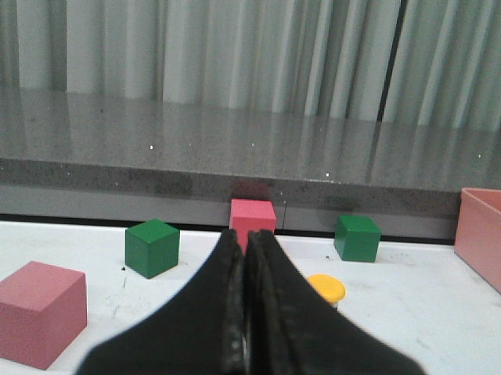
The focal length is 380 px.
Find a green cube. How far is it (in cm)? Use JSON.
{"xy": [152, 241], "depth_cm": 45.1}
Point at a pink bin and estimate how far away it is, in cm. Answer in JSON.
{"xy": [477, 245], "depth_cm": 54.8}
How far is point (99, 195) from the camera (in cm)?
56.9
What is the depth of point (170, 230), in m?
0.481
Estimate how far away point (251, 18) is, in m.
1.115
